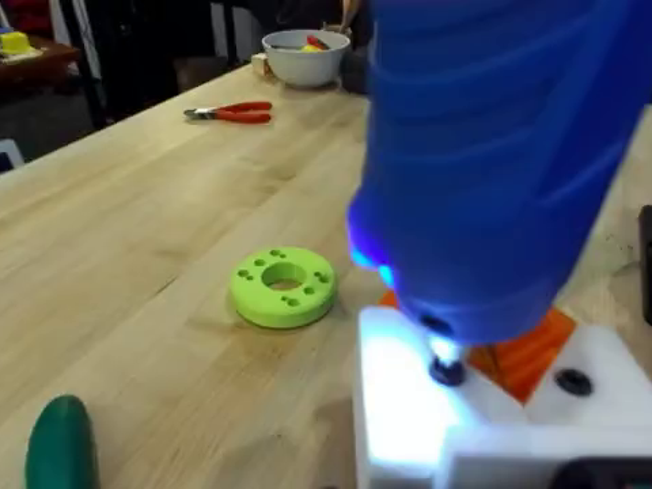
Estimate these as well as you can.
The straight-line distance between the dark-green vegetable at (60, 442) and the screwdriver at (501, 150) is 296 mm.
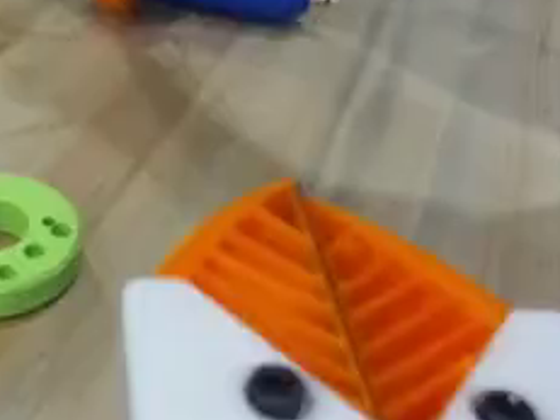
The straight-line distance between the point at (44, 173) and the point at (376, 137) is 199 mm.
